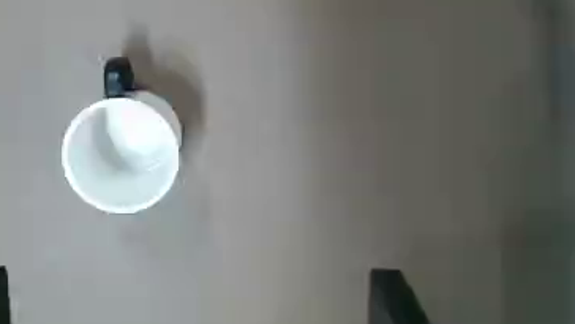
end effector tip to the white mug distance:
43.7 cm
